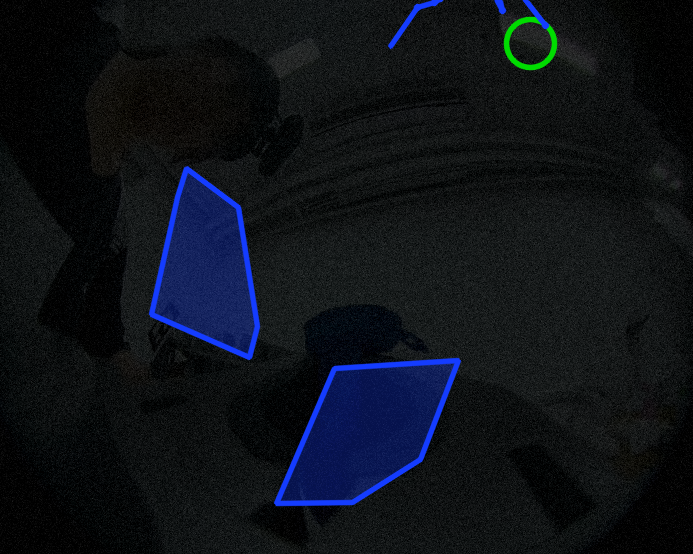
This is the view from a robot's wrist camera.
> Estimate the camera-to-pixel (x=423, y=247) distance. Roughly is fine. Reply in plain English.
Pixel (x=423, y=247) sits about 1.1m away.
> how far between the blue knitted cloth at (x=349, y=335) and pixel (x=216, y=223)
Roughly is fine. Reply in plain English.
My estimate is 2.4m.
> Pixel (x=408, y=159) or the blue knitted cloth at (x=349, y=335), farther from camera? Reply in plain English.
Pixel (x=408, y=159) is further.
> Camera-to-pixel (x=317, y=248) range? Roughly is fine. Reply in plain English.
Roughly 1.4m from the viewpoint.
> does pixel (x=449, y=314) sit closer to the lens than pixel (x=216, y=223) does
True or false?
True
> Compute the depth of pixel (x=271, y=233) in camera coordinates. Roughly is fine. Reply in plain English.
Close to 1.9m.
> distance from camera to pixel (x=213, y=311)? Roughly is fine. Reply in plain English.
Around 1.5m.
